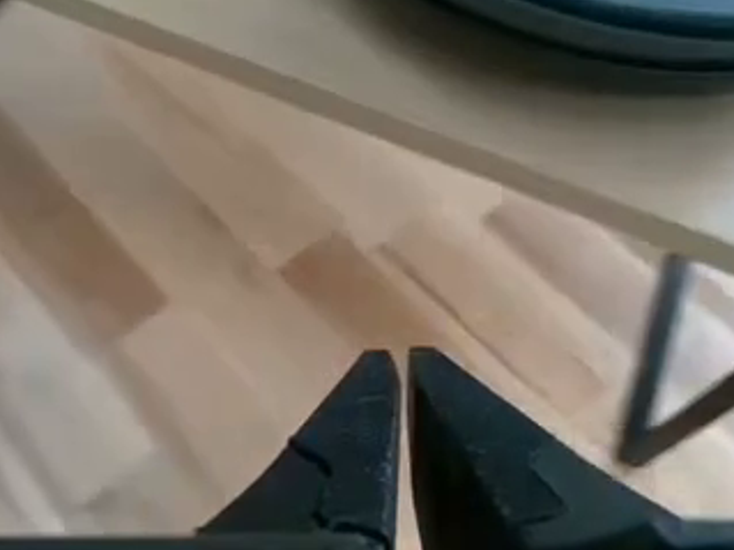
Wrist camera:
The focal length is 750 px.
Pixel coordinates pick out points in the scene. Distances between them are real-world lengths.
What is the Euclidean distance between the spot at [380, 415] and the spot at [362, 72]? 14.5 cm
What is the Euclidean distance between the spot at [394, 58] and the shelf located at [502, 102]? 3.3 cm
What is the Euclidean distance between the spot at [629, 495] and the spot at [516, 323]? 27.6 cm
